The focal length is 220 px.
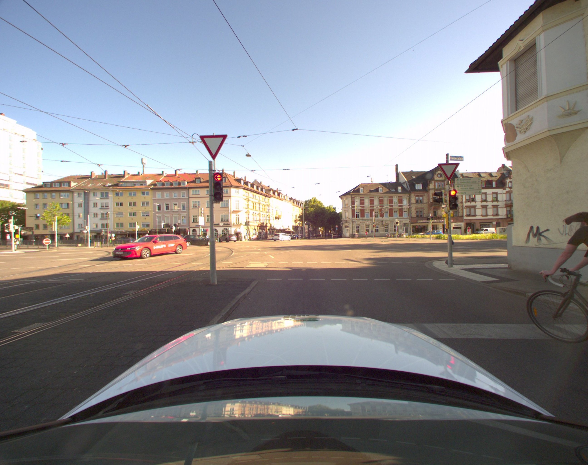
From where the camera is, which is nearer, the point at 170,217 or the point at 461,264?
the point at 461,264

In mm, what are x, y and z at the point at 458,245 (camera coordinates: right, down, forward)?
(14832, 1270, 20385)

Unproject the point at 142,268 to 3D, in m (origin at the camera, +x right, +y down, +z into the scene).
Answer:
(-6.87, 1.61, 9.72)

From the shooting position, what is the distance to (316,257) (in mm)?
12704

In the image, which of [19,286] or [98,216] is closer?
[19,286]

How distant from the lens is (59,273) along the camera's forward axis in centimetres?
878

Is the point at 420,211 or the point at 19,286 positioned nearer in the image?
the point at 19,286

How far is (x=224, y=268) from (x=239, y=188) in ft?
176

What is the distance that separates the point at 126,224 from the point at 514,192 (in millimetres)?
73537

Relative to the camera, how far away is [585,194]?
5620 millimetres

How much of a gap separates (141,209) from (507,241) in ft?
232

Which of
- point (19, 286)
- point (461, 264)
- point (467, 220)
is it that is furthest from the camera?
point (467, 220)

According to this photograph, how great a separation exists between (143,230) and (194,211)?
534 inches

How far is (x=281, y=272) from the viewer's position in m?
8.27

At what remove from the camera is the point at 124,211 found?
58.5 m

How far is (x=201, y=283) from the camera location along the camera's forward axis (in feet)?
20.8

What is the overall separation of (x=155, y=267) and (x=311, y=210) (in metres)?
57.8

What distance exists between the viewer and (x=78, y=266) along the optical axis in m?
10.7

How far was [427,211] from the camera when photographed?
57.3m

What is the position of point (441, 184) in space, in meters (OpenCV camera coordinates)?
(37.08, -11.88, 56.76)

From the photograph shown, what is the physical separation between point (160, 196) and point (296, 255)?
192 ft

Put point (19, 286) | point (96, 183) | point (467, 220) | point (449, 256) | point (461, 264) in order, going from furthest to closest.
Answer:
1. point (96, 183)
2. point (467, 220)
3. point (449, 256)
4. point (461, 264)
5. point (19, 286)

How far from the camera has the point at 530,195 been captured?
6.99m
